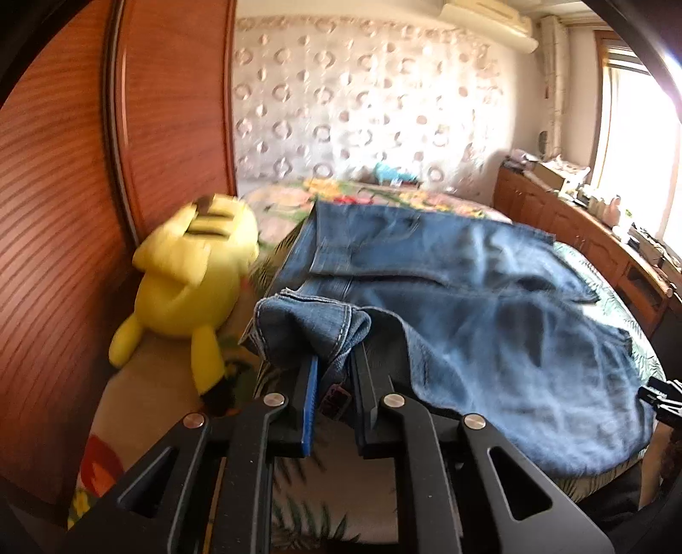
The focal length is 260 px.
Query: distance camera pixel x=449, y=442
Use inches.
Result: 2.4 in
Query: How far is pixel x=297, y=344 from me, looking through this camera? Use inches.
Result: 4.3 in
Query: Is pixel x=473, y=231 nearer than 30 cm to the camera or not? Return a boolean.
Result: False
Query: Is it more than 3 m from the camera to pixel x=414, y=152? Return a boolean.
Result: False
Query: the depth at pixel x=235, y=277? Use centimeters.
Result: 53.1 cm
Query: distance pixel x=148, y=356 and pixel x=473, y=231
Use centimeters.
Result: 66.7 cm
